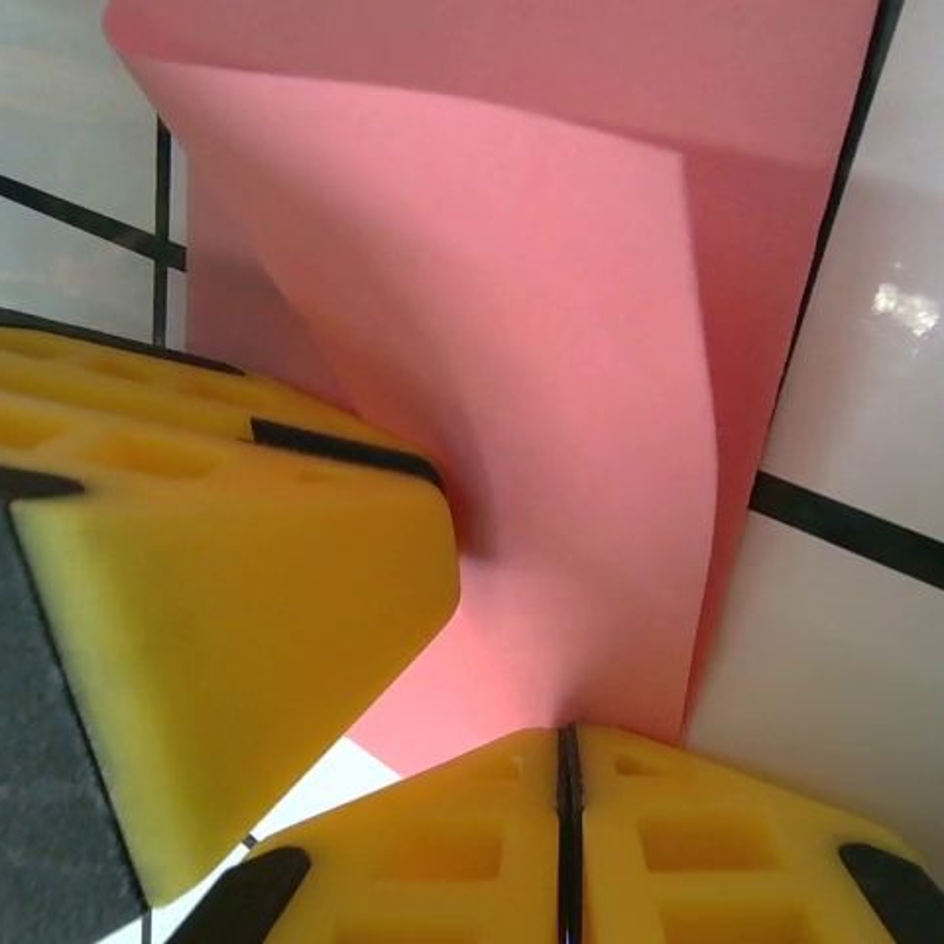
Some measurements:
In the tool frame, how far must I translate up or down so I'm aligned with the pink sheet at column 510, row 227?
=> up 6.1 centimeters
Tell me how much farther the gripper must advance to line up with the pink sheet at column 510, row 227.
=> 1.0 centimeters
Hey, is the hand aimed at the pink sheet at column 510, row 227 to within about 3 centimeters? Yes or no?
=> no
